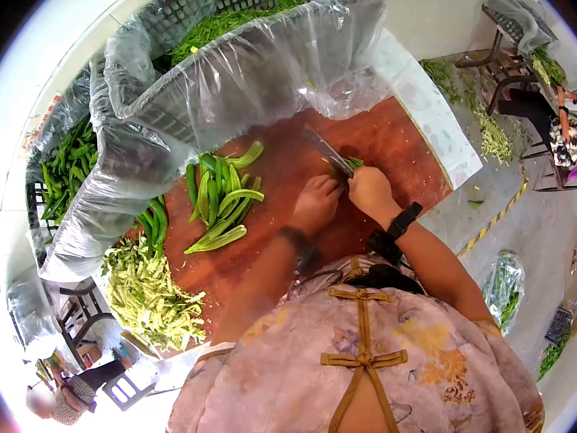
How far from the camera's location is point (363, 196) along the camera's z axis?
358mm

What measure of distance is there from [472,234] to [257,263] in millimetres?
1505

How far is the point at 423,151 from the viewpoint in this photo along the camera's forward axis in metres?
0.459

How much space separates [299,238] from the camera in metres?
0.427

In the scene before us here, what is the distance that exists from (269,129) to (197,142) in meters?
0.167

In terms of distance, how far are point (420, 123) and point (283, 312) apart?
548mm

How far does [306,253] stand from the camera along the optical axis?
17.25 inches

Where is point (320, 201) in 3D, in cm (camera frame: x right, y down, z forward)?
(6.2, -2.8, 42.7)

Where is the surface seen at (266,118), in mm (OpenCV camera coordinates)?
(-48, -206, 435)

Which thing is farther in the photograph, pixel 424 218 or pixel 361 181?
pixel 424 218

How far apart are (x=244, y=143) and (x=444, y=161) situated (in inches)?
20.12

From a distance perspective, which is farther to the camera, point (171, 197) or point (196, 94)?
point (171, 197)

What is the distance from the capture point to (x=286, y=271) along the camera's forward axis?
1.268ft

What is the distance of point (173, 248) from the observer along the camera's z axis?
0.498 meters

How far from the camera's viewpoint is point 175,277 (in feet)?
1.631

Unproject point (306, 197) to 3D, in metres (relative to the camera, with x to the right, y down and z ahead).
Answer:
(0.035, -0.038, 0.443)

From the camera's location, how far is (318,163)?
472 millimetres

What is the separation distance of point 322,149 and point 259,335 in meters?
0.390

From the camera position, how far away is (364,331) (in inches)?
8.22

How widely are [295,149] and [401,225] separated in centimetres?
27.6

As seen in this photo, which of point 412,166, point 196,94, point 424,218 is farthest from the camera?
point 424,218

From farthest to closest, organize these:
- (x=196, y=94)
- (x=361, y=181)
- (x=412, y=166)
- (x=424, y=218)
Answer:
(x=424, y=218) → (x=412, y=166) → (x=361, y=181) → (x=196, y=94)
